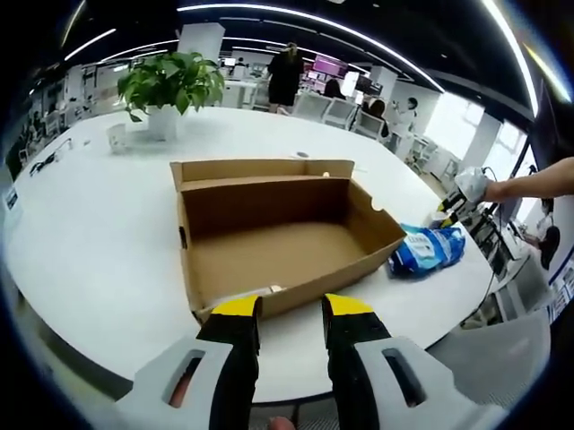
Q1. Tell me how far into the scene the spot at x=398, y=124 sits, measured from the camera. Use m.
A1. approximately 3.10m

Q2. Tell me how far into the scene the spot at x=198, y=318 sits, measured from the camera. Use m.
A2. approximately 0.12m

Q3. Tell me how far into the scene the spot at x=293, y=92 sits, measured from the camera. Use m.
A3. approximately 2.38m

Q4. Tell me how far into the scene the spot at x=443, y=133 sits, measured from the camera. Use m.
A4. approximately 3.65m

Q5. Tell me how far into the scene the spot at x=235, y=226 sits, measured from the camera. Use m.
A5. approximately 0.29m

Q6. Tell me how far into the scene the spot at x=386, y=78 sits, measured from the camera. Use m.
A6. approximately 4.43m

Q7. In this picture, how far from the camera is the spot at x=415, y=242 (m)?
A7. approximately 0.33m

